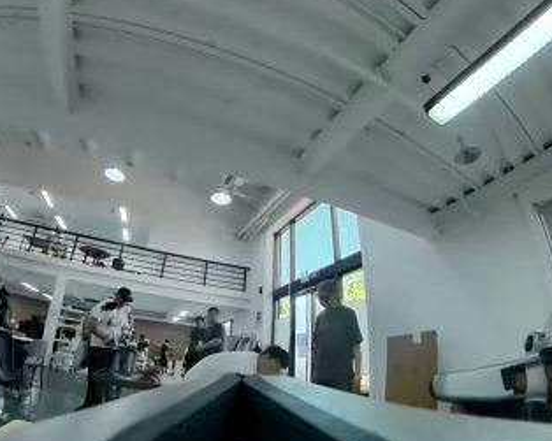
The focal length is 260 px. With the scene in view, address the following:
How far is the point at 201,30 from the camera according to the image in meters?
1.295

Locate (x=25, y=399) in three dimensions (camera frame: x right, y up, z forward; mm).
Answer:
(-3041, -2202, 1970)

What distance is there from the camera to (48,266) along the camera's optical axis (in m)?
5.012

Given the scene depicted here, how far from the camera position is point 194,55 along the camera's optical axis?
1.426 metres

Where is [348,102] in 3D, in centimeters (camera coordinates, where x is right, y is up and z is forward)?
(50.3, 79.7, 174.2)

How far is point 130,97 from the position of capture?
1.628 meters

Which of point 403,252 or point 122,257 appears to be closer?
point 403,252

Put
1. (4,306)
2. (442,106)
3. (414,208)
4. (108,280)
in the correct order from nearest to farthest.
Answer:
(442,106)
(4,306)
(414,208)
(108,280)

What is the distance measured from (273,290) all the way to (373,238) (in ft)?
11.556

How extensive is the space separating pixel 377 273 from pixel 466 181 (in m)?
1.753

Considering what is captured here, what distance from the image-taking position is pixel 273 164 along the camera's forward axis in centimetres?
214.1

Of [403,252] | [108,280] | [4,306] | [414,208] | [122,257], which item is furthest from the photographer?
[122,257]

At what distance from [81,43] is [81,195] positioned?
6721 mm

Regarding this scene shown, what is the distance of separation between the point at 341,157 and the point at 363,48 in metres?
0.944

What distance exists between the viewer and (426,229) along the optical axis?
2.915 meters

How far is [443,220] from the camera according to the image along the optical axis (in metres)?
2.913

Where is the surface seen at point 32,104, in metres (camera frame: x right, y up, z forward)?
(-1.689, 0.885, 1.365)

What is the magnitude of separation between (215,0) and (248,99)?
2.218 ft

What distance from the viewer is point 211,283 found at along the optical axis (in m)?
7.231

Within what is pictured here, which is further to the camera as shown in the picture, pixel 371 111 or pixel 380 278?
pixel 380 278

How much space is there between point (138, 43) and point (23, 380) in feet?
15.459

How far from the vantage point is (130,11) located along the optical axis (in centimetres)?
113.1

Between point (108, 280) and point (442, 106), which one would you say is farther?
point (108, 280)
